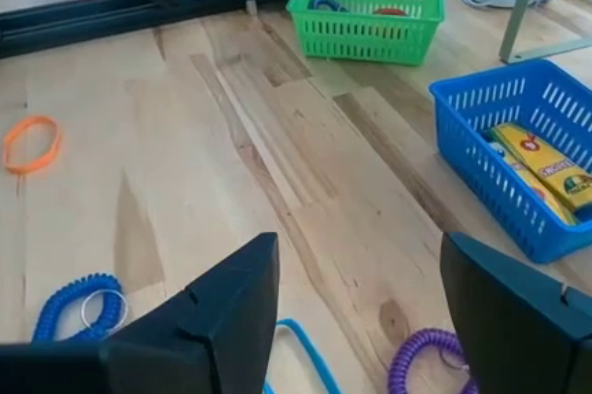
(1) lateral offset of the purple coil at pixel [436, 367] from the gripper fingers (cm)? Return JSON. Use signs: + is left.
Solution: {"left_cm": -4.9}
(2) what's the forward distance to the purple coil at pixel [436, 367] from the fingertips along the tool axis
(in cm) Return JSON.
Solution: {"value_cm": 9.4}
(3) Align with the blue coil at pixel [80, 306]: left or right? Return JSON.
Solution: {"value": "left"}
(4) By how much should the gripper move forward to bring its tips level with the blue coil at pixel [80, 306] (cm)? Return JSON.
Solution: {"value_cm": 12.7}
